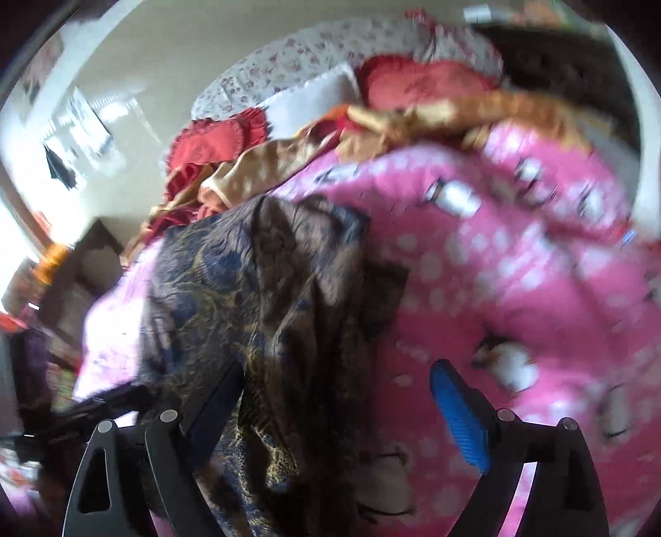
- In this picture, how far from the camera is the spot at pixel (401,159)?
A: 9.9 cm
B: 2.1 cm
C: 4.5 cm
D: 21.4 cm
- D
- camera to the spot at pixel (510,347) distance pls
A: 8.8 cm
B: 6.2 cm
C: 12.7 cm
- C
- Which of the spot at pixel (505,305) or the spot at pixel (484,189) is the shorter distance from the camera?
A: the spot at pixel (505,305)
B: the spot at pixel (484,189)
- A
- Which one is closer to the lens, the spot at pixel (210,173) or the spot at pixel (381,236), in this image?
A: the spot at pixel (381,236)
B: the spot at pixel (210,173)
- A
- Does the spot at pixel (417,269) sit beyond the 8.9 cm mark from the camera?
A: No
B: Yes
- B
